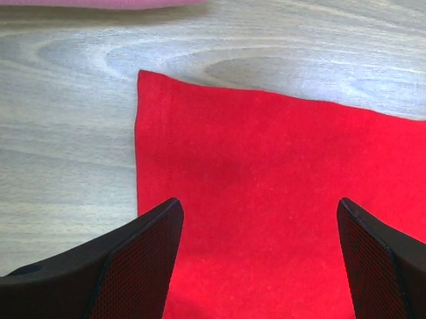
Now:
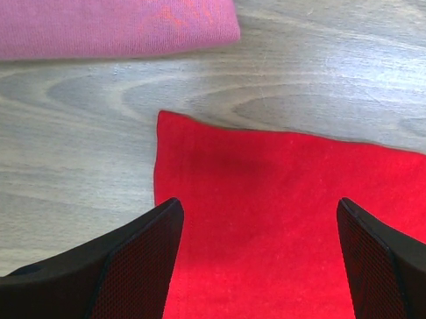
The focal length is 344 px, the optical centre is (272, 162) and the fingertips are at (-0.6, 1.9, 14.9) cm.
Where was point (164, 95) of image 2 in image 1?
[143, 56]
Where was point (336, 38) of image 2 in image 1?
[291, 8]
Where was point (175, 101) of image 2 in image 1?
[153, 61]
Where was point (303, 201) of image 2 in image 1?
[270, 153]
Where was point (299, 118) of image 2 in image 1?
[263, 78]
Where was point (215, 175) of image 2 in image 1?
[190, 130]
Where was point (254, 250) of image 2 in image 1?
[227, 200]
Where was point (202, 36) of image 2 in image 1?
out of view
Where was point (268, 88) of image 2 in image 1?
[235, 51]
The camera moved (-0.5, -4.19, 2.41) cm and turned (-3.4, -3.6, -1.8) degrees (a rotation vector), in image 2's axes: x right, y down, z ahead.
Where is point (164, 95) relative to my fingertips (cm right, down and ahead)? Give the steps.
In image 1: (143, 56)
Lens distortion: small
With the camera's turn undone = (143, 56) rotated by (3.4, 3.6, 1.8) degrees = (168, 32)
Shift in y = 32 - 95 = -63 px
Pixels from centre = 32 - 162 = -130 px
Depth = (focal length * move down - pixels from centre * move ahead) / shift = (344 * (-4.19) - (-130) * 2.41) / (-63) = (-1441.36 - (-313.3)) / (-63) = -1128.06 / (-63) = 17.9 cm
Right of the camera = (x - centre x) * depth / focal length = (164 - 272) * 17.9 / 344 = -5.6 cm
Down from the camera = (y - centre y) * depth / focal length = (95 - 162) * 17.9 / 344 = -3.5 cm
From the fingertips = (right, down, depth) - fingertips = (-5.6, -3.5, 17.9) - (-0.6, 1.9, 14.9) = (-5.0, -5.4, 3.0) cm
Between the fingers? no
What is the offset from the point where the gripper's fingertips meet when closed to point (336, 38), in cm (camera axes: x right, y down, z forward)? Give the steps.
In image 1: (291, 8)
Lens distortion: small
With the camera's turn undone = (291, 8) rotated by (3.4, 3.6, 1.8) degrees = (319, -17)
Shift in y = -17 - 38 = -55 px
Pixels from centre = -17 - 162 = -179 px
Depth = (focal length * move down - pixels from centre * move ahead) / shift = (344 * (-4.19) - (-179) * 2.41) / (-55) = (-1441.36 - (-431.39)) / (-55) = -1009.97 / (-55) = 18.4 cm
Right of the camera = (x - centre x) * depth / focal length = (336 - 272) * 18.4 / 344 = 3.4 cm
Down from the camera = (y - centre y) * depth / focal length = (38 - 162) * 18.4 / 344 = -6.6 cm
From the fingertips = (right, down, depth) - fingertips = (3.4, -6.6, 18.4) - (-0.6, 1.9, 14.9) = (4.0, -8.5, 3.5) cm
Between the fingers? no
